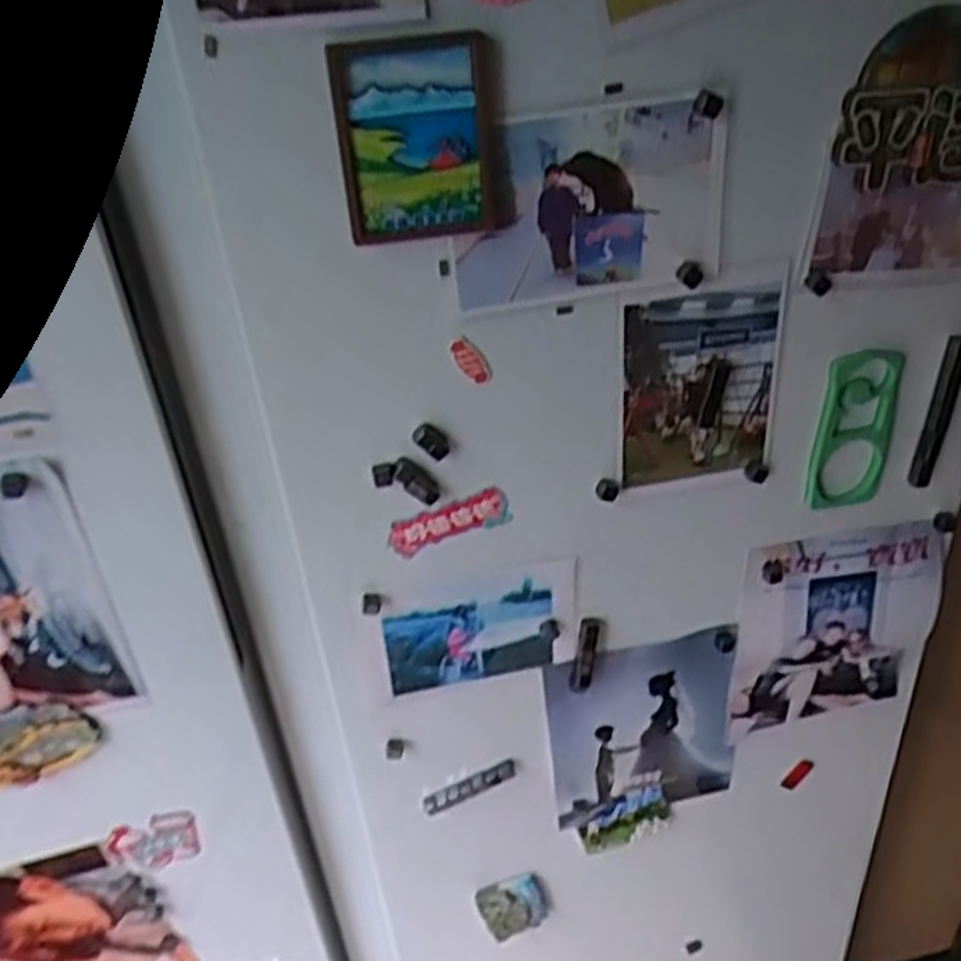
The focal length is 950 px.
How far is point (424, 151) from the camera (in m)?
0.45
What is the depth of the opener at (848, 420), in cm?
59.8
